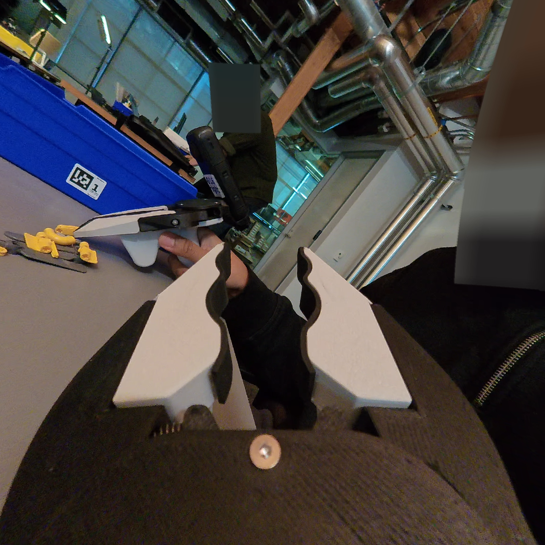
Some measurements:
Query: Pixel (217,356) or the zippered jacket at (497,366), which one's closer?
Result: Pixel (217,356) is the nearer one.
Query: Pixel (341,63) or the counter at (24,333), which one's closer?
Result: The counter at (24,333) is the nearer one.
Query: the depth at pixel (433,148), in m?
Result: About 2.67 meters from the camera.
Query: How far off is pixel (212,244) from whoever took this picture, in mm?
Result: Its depth is about 334 millimeters.
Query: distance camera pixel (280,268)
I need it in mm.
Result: About 3807 millimeters from the camera.
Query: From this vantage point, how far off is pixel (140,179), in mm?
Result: Around 367 millimeters.
